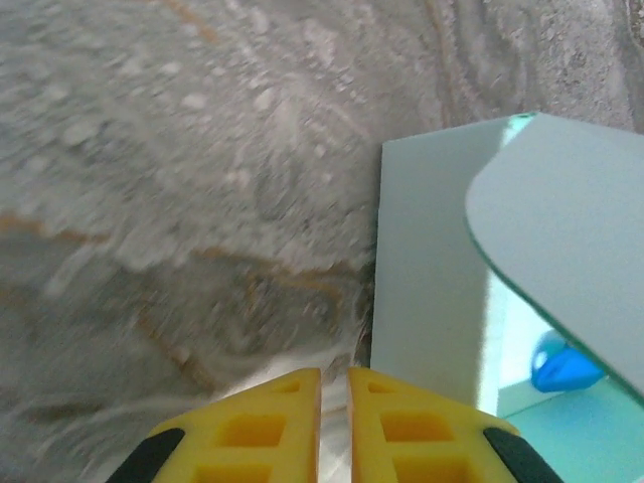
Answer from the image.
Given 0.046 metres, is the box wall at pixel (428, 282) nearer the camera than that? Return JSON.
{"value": false}
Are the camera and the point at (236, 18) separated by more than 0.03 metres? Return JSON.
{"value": true}
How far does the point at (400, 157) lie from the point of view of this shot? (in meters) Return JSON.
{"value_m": 0.100}
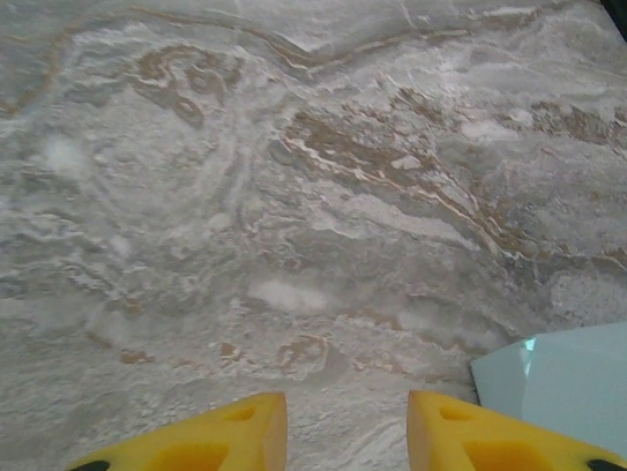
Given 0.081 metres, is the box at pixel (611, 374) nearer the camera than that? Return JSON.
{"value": false}
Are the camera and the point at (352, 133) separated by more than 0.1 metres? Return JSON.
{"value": true}
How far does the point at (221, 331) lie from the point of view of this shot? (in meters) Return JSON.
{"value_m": 0.182}
